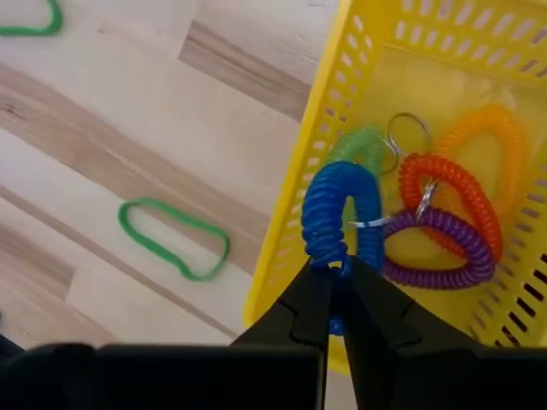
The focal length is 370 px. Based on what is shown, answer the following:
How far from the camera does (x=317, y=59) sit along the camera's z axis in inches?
7.41

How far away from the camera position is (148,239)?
0.767ft

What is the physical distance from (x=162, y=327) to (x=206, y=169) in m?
0.109

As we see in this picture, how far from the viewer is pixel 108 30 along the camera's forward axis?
0.712 ft

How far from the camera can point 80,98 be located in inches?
9.06

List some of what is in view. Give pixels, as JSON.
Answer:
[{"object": "yellow mesh tray", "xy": [434, 68]}]

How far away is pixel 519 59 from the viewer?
145 mm

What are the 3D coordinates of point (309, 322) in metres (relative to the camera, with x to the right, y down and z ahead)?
(0.006, 0.021, 0.066)

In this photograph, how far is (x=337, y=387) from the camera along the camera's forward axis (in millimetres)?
220

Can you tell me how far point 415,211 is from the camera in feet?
0.551

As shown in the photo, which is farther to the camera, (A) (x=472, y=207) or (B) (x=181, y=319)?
(B) (x=181, y=319)

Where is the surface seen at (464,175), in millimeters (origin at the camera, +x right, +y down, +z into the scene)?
(87, -13, 162)

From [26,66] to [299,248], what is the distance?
20.4 centimetres

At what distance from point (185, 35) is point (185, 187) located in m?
0.084

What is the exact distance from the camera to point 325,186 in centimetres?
10.6

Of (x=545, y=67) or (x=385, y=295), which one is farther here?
(x=545, y=67)

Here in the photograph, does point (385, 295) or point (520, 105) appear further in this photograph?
point (520, 105)

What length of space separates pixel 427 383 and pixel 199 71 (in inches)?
7.76
